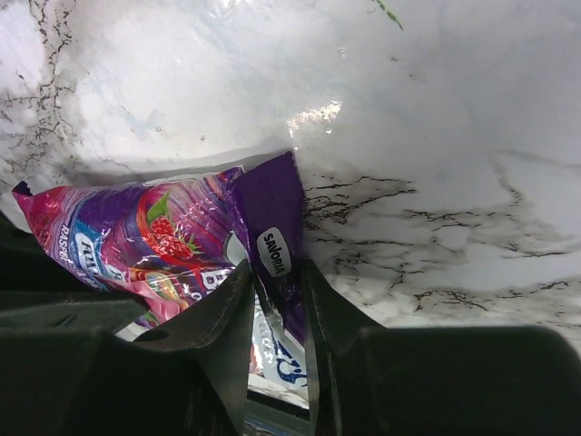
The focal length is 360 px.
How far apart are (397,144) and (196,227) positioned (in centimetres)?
7.7

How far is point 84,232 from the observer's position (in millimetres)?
157

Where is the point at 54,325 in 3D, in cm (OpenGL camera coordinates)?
(-13.0, -5.7, -19.1)

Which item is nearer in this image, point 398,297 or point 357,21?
point 357,21

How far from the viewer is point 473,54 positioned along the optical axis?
7.4 centimetres

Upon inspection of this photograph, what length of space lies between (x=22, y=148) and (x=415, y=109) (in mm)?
218

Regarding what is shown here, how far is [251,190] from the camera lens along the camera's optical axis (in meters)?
0.111

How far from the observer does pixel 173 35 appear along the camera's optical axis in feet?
0.344

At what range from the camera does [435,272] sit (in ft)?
0.400

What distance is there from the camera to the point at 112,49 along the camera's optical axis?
0.393ft

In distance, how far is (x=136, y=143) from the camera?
14.9 cm

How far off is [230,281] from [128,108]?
7.9 cm

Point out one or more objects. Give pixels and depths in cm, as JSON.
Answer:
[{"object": "bag", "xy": [153, 236], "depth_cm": 14.1}]

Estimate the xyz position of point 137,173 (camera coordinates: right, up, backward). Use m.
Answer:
(-0.072, 0.021, -0.165)

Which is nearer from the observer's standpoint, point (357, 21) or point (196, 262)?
point (357, 21)

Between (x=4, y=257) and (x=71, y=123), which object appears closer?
(x=71, y=123)

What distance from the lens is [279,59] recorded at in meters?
0.095
